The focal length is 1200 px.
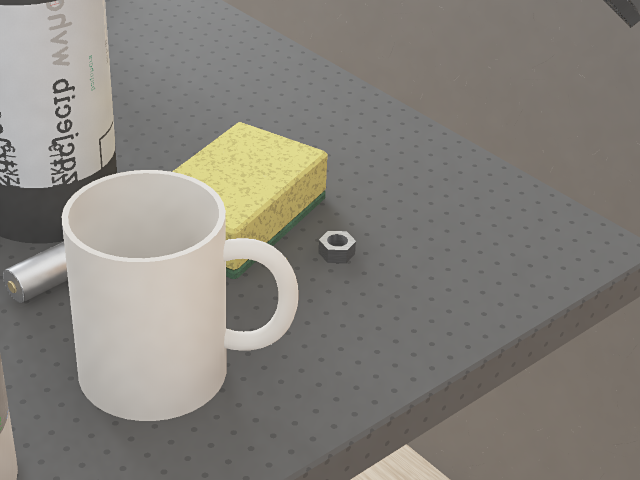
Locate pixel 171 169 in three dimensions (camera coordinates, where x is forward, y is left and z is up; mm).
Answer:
(795, 98, 47)

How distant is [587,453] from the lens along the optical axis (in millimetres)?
1405

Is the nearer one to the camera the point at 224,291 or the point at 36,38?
the point at 224,291

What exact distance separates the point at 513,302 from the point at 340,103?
0.247 meters

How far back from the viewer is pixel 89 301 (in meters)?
0.569

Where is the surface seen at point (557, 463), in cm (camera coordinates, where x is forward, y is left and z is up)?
(145.3, -28.8, -27.1)

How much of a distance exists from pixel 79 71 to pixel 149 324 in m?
0.177

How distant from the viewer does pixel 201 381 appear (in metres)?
0.605

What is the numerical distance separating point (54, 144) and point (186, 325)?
6.66 inches

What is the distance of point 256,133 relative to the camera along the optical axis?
0.768 m

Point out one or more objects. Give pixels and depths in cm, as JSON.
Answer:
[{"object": "mug", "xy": [162, 303], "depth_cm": 56.2}]

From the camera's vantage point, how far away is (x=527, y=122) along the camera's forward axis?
1.284m

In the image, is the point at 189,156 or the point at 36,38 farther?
the point at 189,156

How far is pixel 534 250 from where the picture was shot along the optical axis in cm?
73.6

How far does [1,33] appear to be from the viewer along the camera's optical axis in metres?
0.641

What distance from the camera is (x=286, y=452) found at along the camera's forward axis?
590 mm

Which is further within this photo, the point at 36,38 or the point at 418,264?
the point at 418,264

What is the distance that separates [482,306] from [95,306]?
0.234 m
